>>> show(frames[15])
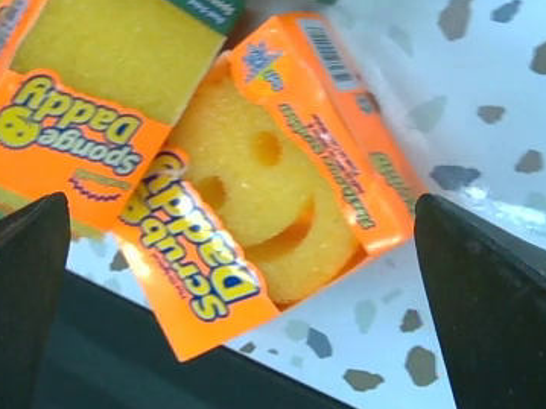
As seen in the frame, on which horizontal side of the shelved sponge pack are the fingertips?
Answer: Right
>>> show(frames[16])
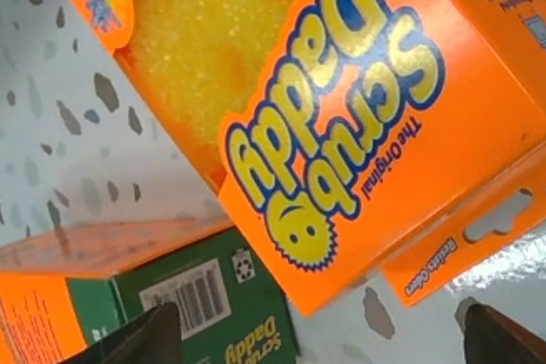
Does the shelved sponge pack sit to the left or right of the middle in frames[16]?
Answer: Right
